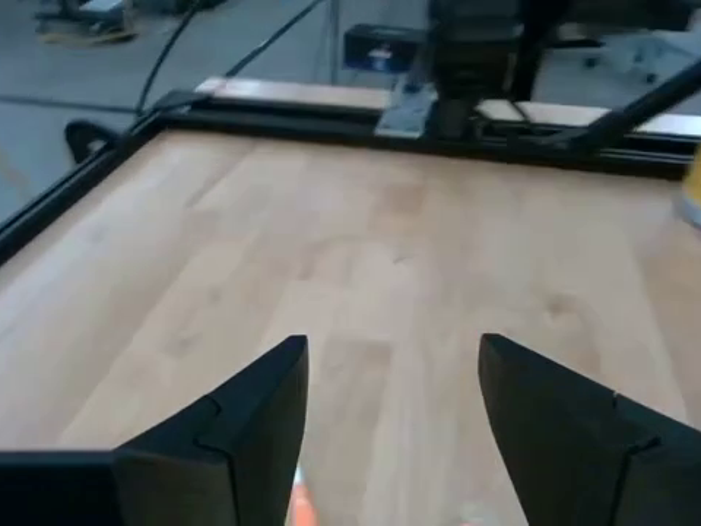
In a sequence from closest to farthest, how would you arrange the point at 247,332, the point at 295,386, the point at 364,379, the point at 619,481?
1. the point at 619,481
2. the point at 295,386
3. the point at 364,379
4. the point at 247,332

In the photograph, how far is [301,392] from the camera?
3.76 inches

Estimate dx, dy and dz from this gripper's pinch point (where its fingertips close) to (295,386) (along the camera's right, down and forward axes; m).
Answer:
(-0.020, 0.003, -0.021)

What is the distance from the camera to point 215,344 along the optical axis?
339 millimetres

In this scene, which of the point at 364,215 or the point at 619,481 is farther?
the point at 364,215

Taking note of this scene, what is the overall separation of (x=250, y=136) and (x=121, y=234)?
21.4 centimetres

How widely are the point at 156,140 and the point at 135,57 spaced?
3.44m

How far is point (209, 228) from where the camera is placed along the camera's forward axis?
1.460 ft

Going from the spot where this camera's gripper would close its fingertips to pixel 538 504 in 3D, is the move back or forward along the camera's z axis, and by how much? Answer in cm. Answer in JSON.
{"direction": "back", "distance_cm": 2.9}

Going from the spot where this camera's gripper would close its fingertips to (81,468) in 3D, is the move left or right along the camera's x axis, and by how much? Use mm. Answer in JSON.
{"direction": "left", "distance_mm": 29}

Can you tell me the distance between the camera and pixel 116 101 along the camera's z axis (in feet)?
9.38

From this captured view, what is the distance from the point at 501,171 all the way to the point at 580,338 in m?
0.23

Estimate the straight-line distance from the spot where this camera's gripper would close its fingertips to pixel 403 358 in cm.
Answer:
22.5

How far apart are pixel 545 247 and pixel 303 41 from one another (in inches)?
143.27

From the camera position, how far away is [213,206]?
470 millimetres

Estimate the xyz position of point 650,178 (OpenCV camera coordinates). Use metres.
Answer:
(0.316, -0.089, 0.498)

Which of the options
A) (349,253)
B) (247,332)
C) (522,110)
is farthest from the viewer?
(522,110)

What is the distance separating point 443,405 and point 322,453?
8.2 cm

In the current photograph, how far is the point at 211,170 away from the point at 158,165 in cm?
6.4

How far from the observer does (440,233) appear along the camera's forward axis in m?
0.43

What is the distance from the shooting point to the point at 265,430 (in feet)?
0.23

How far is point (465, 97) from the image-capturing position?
516mm

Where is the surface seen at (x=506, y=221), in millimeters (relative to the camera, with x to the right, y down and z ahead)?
(146, -39, 446)

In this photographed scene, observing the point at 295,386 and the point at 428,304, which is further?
the point at 428,304

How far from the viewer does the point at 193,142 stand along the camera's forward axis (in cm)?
57.7

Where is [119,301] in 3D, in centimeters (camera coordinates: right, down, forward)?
(-18.4, 3.1, 37.2)

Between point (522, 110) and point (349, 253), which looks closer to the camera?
point (349, 253)
